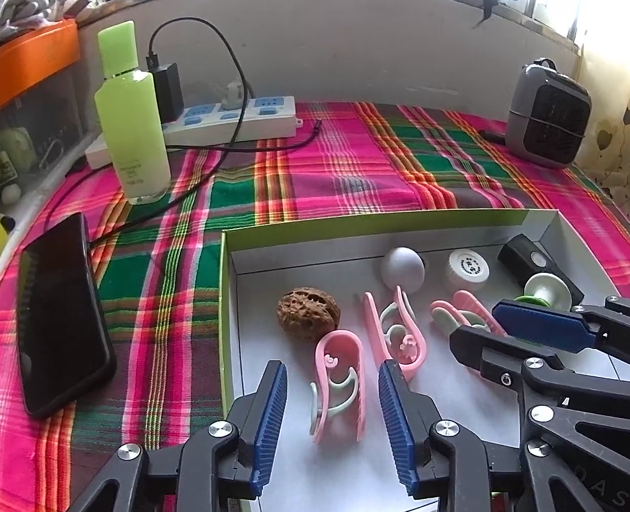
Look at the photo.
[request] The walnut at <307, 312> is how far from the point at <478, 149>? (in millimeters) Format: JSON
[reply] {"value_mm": 323}
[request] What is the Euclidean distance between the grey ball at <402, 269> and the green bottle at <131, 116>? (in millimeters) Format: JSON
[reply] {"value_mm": 217}
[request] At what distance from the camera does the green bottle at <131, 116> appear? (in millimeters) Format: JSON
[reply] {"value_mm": 188}
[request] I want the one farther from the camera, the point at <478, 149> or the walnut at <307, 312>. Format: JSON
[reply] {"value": "point at <478, 149>"}
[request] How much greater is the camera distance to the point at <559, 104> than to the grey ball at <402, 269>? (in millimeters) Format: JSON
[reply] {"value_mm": 101}
